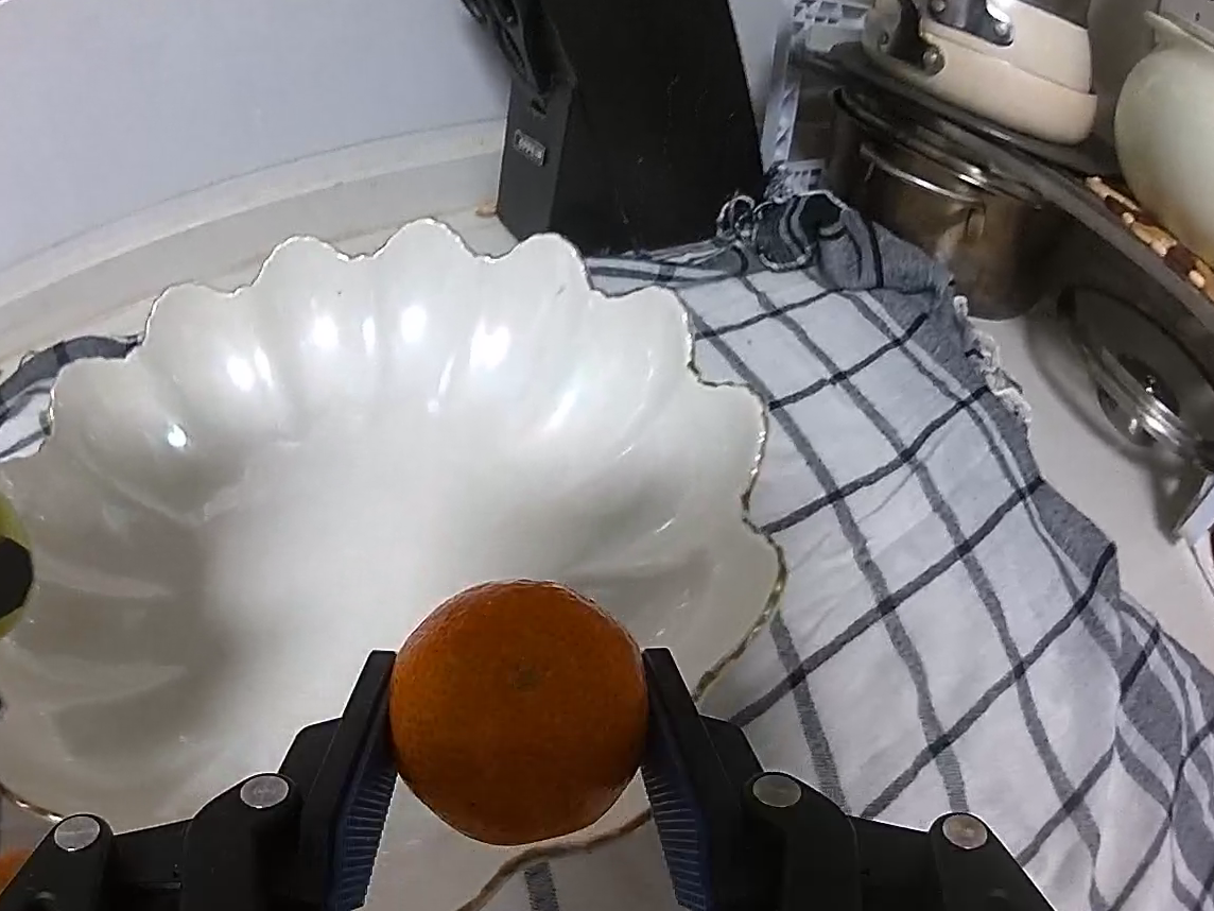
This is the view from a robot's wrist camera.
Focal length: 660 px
- viewer distance to the checked cloth near (x=953, y=648): 0.21 m
- viewer distance to the scalloped white bowl near (x=323, y=447): 0.29 m
- viewer distance to the small orange near (x=517, y=691): 0.09 m
- gripper opening for the small orange near (x=517, y=691): 0.04 m
